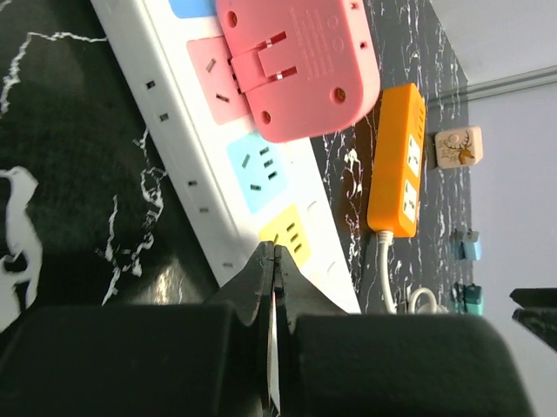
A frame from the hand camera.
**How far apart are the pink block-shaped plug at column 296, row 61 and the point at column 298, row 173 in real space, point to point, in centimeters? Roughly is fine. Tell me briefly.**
Roughly 7cm.

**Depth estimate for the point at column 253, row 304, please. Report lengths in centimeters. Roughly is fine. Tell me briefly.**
Close to 8cm.

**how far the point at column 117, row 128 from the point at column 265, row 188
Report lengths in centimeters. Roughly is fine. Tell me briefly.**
7cm or so.

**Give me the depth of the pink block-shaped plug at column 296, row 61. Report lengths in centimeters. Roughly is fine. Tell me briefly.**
About 13cm from the camera.

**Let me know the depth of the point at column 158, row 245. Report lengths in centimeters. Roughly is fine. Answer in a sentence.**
It's roughly 15cm from the lens.

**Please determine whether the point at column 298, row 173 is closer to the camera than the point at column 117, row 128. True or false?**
false

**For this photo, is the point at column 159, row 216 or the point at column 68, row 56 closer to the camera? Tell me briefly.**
The point at column 68, row 56, I think.

